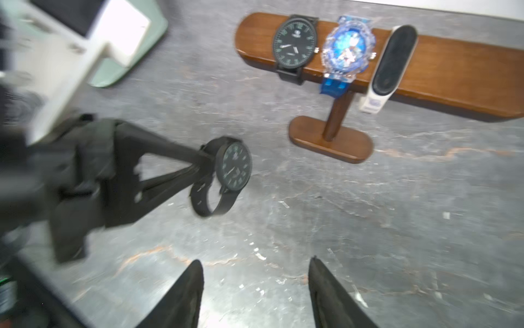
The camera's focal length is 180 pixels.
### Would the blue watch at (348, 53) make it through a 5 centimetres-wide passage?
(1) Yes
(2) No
(1) Yes

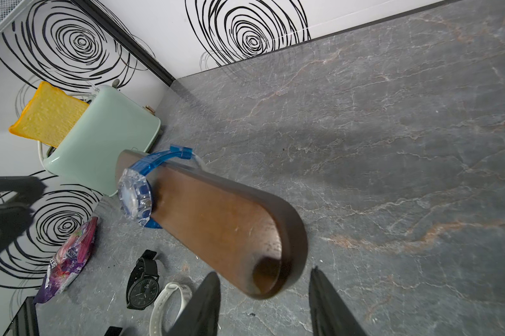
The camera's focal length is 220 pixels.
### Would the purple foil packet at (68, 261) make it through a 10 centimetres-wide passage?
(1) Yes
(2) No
(1) Yes

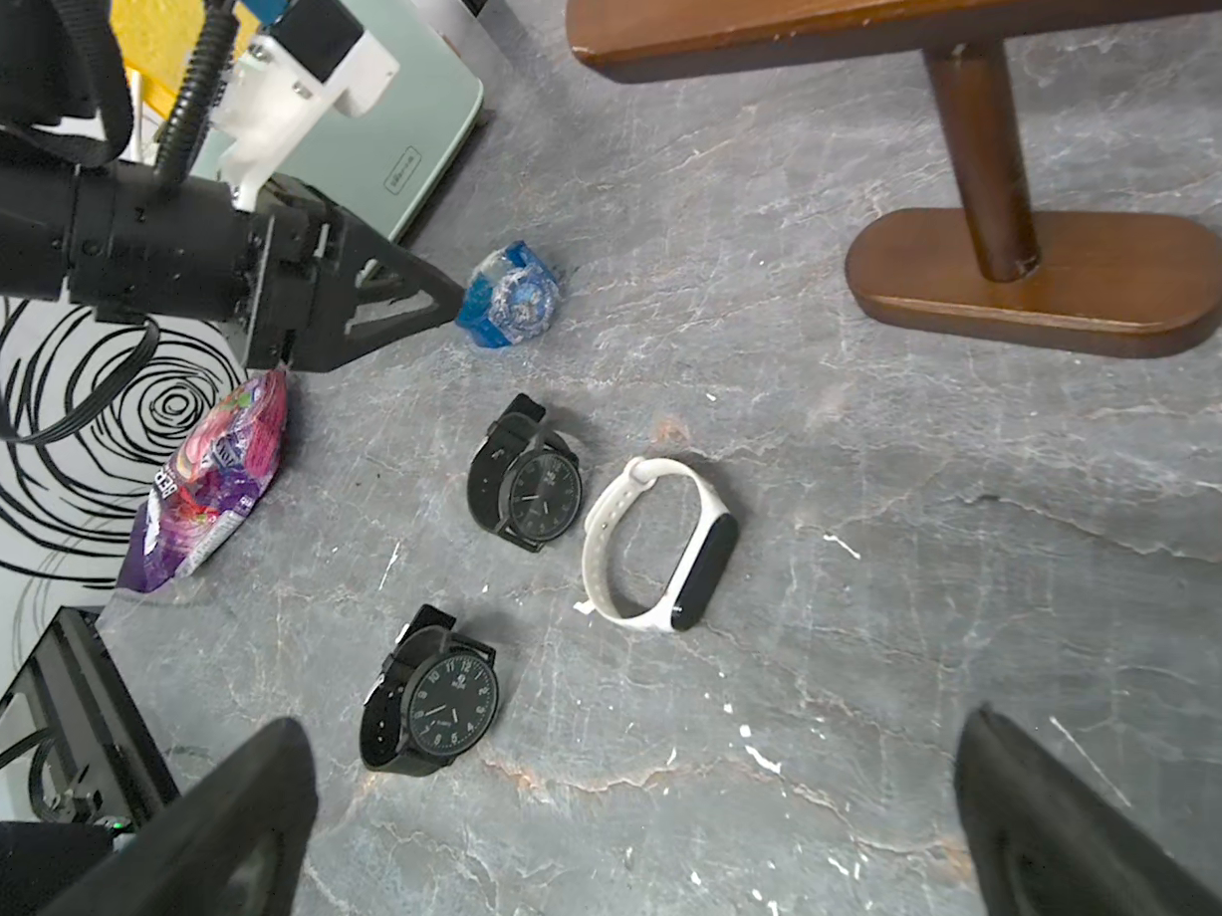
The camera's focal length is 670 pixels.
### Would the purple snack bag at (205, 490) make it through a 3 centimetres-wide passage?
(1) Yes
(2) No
(2) No

